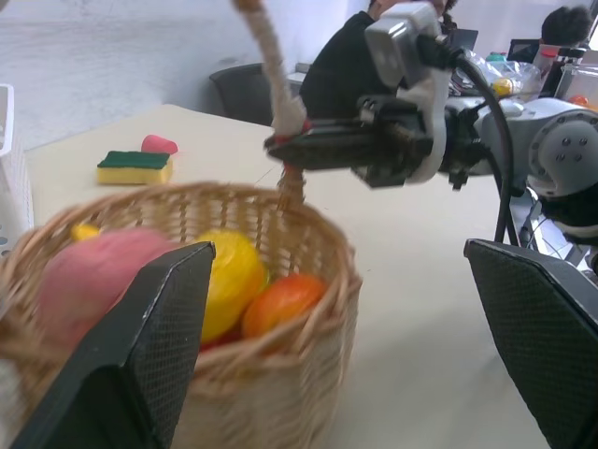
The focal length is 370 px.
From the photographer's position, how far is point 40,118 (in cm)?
66.4

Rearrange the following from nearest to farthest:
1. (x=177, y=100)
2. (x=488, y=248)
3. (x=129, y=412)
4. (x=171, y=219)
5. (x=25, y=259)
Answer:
(x=129, y=412)
(x=488, y=248)
(x=25, y=259)
(x=171, y=219)
(x=177, y=100)

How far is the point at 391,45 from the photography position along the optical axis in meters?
0.208

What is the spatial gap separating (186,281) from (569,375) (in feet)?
0.247

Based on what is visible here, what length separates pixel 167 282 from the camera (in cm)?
7.2

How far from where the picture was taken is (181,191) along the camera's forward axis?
283 mm

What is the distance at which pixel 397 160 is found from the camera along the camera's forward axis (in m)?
0.238

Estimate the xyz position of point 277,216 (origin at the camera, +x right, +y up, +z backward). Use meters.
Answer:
(-0.016, 0.007, -0.280)

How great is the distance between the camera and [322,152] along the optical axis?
0.223 m

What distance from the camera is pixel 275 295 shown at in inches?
9.02

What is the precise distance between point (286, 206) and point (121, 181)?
0.398 meters

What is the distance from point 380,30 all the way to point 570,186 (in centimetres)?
18.2

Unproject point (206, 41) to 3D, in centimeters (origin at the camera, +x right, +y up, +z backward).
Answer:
(-23.2, 46.6, -92.7)

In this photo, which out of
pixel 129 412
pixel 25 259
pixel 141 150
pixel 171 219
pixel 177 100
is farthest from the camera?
pixel 177 100

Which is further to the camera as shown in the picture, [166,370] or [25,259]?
[25,259]

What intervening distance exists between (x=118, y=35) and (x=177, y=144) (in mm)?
275

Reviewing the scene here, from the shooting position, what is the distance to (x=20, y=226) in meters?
0.335

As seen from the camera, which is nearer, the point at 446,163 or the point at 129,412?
the point at 129,412

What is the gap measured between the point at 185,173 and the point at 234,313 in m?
0.416

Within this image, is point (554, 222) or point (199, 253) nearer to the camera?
point (199, 253)

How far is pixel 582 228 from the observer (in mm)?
277

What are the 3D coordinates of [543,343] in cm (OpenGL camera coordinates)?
(4.6, -2.2, -6.9)

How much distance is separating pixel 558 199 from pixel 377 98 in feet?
0.533
